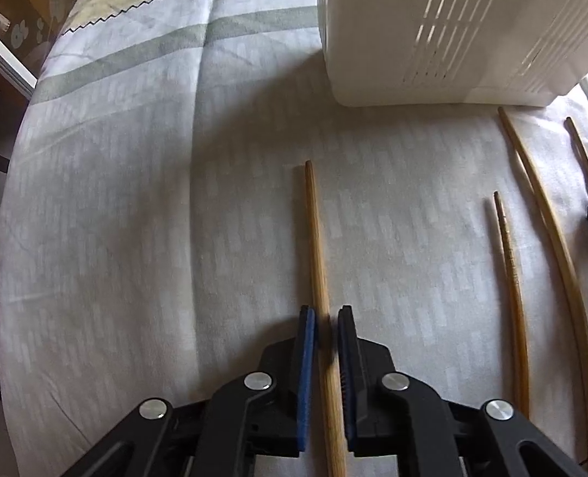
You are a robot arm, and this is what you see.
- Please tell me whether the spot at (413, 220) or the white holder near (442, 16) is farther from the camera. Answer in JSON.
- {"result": "spot at (413, 220)"}
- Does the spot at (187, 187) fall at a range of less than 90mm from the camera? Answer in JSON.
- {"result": false}
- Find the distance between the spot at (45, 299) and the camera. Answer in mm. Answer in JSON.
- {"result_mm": 142}
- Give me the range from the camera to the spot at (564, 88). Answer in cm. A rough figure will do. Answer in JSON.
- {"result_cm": 12}
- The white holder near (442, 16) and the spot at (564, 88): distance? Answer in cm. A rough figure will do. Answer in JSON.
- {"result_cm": 10}
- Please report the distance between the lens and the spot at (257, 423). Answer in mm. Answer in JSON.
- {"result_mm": 71}
